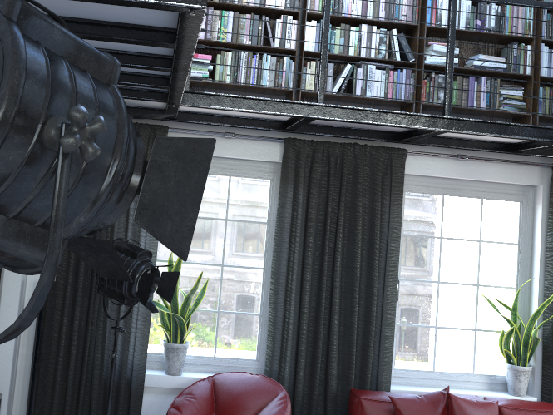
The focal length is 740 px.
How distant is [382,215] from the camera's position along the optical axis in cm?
559

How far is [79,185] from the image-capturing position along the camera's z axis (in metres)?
1.02

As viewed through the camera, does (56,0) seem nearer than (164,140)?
No

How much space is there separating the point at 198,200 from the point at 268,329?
4365 mm

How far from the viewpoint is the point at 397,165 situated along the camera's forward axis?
18.3ft

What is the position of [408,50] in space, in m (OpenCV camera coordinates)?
(0.98, -1.16, 5.42)

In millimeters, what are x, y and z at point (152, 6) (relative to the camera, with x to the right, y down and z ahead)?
(-392, -637, 2275)

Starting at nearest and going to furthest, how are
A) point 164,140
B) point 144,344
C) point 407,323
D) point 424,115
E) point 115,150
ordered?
point 115,150
point 164,140
point 424,115
point 144,344
point 407,323

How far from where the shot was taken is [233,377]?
5164 mm

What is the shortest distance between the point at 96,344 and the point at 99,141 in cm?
440

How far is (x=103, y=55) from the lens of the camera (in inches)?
43.8

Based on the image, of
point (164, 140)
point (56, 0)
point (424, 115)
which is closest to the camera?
point (164, 140)

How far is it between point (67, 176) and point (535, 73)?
526 centimetres

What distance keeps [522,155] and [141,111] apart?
2961 mm

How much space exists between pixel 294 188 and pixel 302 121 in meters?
0.67

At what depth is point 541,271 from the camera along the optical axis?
5.87 metres

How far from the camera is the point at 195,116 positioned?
5370mm

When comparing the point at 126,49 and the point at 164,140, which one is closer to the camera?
the point at 164,140

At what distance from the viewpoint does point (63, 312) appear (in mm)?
5147

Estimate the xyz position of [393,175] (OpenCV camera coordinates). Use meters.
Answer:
(0.87, -0.25, 5.56)

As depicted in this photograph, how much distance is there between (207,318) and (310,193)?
1.21 meters

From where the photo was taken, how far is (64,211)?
3.12ft
